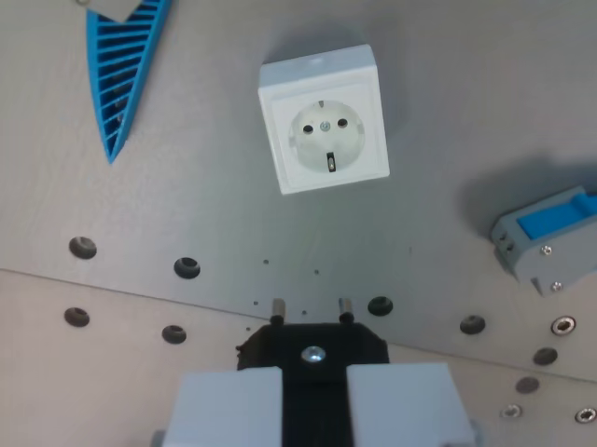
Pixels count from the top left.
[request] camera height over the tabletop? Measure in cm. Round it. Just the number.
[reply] 33
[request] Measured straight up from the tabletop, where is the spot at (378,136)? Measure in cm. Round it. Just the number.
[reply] 5
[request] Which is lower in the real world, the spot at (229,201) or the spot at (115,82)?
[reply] spot at (229,201)
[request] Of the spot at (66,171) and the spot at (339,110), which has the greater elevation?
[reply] spot at (339,110)
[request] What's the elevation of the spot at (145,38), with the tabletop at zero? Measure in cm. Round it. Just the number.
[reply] 2
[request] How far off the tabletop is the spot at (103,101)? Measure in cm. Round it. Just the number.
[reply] 3
